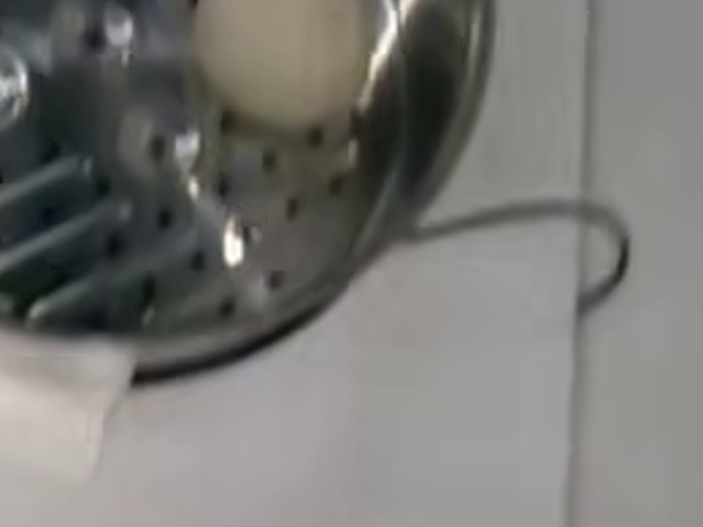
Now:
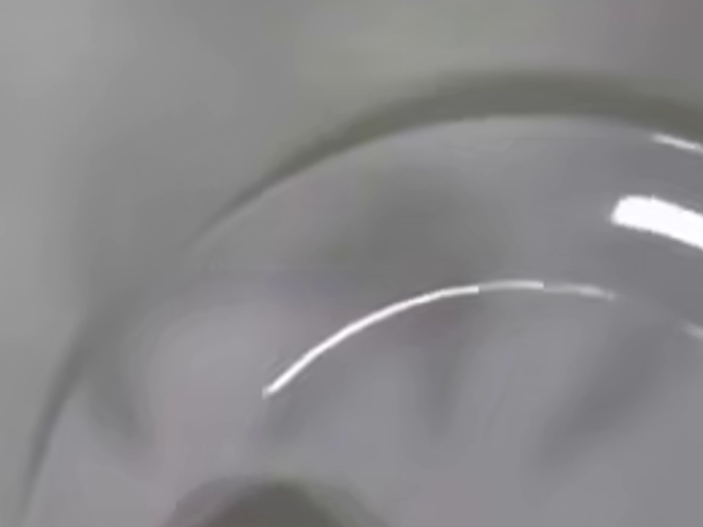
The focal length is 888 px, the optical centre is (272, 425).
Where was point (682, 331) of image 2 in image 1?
out of view
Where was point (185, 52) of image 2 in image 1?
out of view
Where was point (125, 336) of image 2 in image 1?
out of view
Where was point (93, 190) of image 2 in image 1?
out of view
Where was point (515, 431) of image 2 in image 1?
out of view
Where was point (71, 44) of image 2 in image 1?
out of view
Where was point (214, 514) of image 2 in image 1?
out of view
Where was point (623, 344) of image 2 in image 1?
out of view
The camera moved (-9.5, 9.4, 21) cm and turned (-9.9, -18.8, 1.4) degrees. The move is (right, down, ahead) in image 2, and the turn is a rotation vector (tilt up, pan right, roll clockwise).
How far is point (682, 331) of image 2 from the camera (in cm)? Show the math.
In image 1: out of view, so can't triangulate
Depth ≈ 27.7 cm
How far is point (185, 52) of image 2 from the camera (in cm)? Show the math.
In image 1: out of view, so can't triangulate
Depth ≈ 29.2 cm
